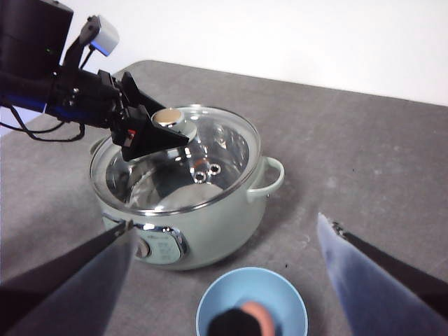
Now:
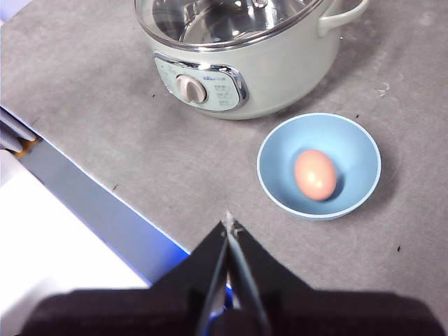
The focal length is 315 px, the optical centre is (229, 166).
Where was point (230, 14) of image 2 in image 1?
[174, 173]
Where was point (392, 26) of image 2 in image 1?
[306, 187]
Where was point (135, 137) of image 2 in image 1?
hidden
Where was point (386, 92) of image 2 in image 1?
[308, 243]
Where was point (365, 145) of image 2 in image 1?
[294, 299]
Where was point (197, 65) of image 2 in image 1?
[142, 226]
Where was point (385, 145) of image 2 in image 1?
[312, 296]
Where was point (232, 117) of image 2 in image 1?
[174, 268]
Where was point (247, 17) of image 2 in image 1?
[190, 176]
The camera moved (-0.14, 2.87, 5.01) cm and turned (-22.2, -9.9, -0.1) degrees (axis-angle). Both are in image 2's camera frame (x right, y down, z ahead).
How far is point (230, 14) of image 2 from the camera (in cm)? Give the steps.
In image 1: (174, 173)
Lens distortion: small
Without the rotation = (174, 173) rotated by (22.2, 9.9, 0.1) degrees = (228, 46)
Shift in y = 46 - 14 = 32 px
Pixels from centre = 46 - 166 = -120 px
Depth = (focal length * move down - pixels from centre * move ahead) / shift = (315 * 2.87 - (-120) * 5.01) / 32 = (904.05 - (-601.2)) / 32 = 1505.25 / 32 = 47.0 cm
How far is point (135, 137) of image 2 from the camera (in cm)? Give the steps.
In image 1: hidden, so can't triangulate
Depth ≈ 46.4 cm
